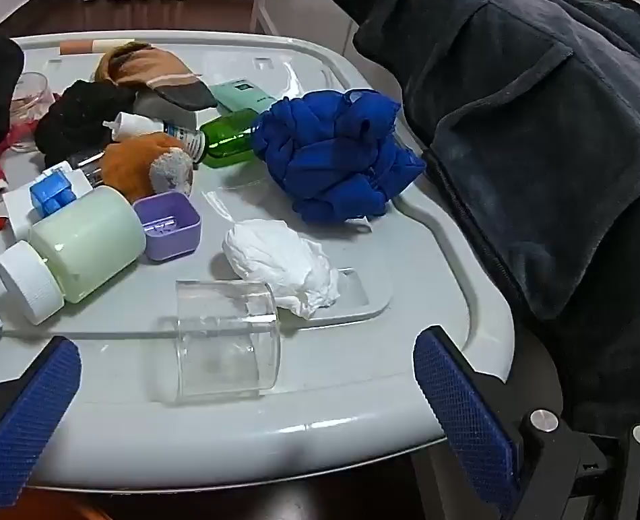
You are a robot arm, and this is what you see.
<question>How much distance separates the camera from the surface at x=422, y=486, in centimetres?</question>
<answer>approximately 39.3 cm</answer>
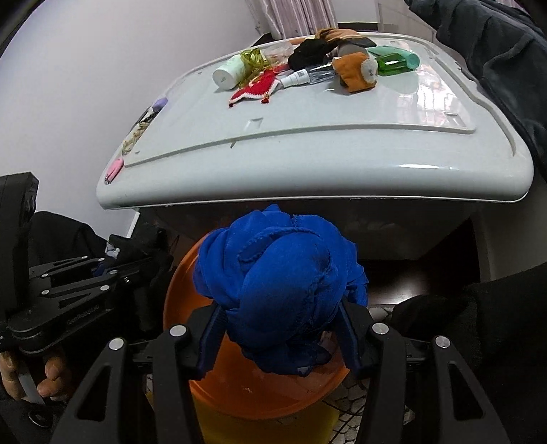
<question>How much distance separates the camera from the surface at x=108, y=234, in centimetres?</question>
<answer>approximately 55.8 cm</answer>
